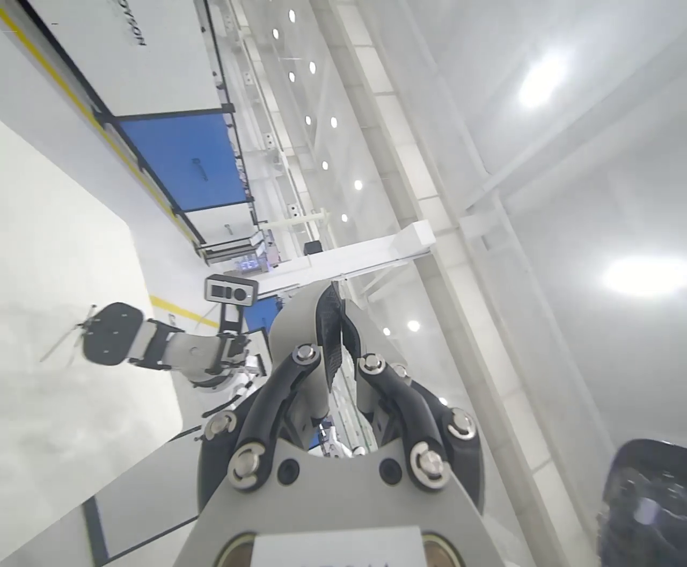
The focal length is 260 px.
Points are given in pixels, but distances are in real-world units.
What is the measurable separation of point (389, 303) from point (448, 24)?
3.288 metres

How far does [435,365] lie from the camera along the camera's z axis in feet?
11.142

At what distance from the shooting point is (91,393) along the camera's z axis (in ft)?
1.282

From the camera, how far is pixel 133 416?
46.7cm

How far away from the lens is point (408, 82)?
2862 mm

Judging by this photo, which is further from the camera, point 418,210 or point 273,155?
point 273,155

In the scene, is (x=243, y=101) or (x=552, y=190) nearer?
(x=552, y=190)

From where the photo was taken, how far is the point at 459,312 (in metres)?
2.716

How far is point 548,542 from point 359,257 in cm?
382.2

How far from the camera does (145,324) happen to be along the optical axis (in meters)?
0.263

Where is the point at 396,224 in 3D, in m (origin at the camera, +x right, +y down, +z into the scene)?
(0.812, -0.970, 3.323)

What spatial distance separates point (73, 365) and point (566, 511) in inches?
156.92

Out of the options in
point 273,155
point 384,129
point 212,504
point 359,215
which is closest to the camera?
point 212,504

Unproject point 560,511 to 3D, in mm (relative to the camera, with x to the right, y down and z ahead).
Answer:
(2268, 2177, 2317)

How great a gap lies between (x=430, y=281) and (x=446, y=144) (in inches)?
61.25

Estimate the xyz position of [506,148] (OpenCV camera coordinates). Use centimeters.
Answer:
(152.8, -133.5, 218.0)

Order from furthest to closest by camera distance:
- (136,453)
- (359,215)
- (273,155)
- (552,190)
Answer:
(273,155) → (359,215) → (552,190) → (136,453)

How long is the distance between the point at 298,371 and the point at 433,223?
3090mm

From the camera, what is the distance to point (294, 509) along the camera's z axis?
0.171 ft

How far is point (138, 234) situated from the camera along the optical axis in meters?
2.168

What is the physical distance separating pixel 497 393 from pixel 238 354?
9.741ft

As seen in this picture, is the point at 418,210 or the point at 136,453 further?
the point at 418,210

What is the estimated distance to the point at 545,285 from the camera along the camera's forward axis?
2191 mm
